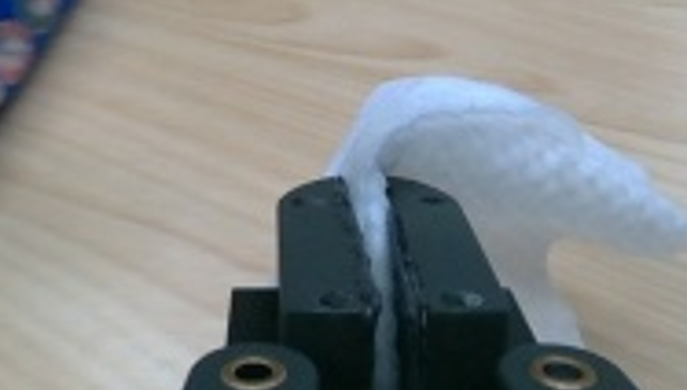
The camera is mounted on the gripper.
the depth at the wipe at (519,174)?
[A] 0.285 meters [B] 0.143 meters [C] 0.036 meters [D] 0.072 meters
[B]
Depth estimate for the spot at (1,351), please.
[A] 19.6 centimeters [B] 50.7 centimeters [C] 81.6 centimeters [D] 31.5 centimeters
[A]
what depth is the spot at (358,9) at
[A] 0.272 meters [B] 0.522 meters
[A]
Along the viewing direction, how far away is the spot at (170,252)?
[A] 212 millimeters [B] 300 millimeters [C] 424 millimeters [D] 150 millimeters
[A]
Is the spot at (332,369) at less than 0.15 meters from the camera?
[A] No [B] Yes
[B]
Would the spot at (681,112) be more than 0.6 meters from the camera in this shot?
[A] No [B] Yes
[A]
